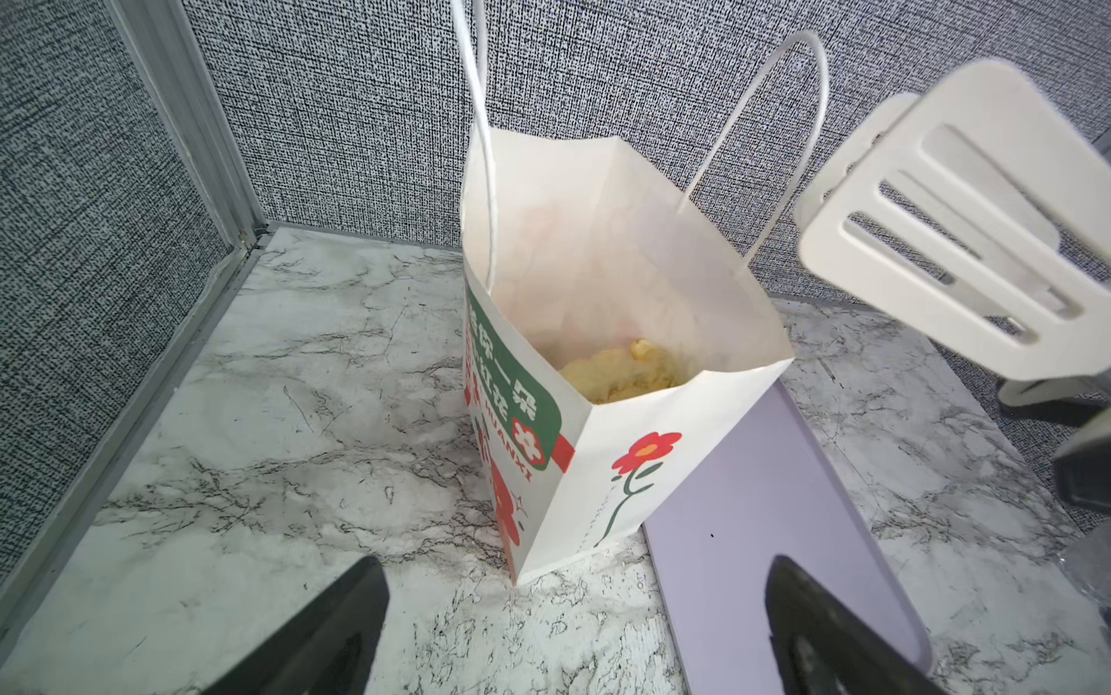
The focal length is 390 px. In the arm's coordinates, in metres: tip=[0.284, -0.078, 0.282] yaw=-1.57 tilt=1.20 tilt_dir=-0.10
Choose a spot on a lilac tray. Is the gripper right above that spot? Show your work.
Lilac tray: at (761, 503)
Spot straight below the gripper: (483, 668)
Gap right in the picture ≈ 0.282 m
Gap up in the picture ≈ 0.140 m
Picture right, in the arm's axes = (cos(yaw), sin(yaw)) = (cos(-1.57), sin(-1.57)) = (0.001, -1.000)
Picture up, in the arm's axes = (-sin(yaw), cos(yaw)) = (1.000, 0.001)
Move = gap right × picture right + gap up × picture up = 0.282 × (0.001, -1.000) + 0.140 × (1.000, 0.001) = (0.140, -0.282) m
Target = tip + move = (0.284, -0.078) + (0.140, -0.282) = (0.424, -0.360) m
Distance to move = √(0.140² + (-0.282)²) = 0.315 m
Lined up (within 0.02 m)? 0.315 ≥ 0.02, so no
